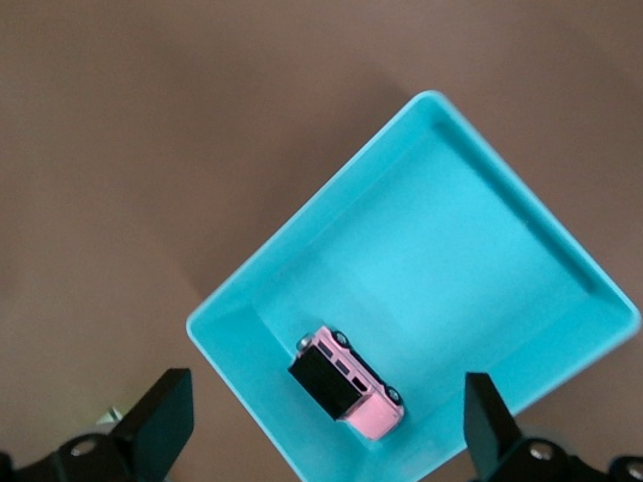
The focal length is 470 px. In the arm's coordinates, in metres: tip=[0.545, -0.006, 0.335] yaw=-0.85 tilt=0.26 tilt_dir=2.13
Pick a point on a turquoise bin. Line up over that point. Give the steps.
Turquoise bin: at (425, 253)
Going straight down, the gripper lands at: (429, 247)
Gap right in the picture ≈ -0.005 m
Gap up in the picture ≈ -0.006 m
Picture right, in the arm's axes = (cos(yaw), sin(yaw)) = (cos(-0.85), sin(-0.85)) = (0.660, -0.751)
Picture up, in the arm's axes = (-sin(yaw), cos(yaw)) = (0.751, 0.660)
Move = gap right × picture right + gap up × picture up = -0.005 × (0.660, -0.751) + (-0.006) × (0.751, 0.660) = (-0.008, 0.000) m
Target = tip + move = (0.545, -0.006) + (-0.008, 0.000) = (0.537, -0.006) m
Distance to move = √((-0.008)² + 0.000²) = 0.008 m
Lined up before moving (within 0.02 m)? 0.008 < 0.02, so yes
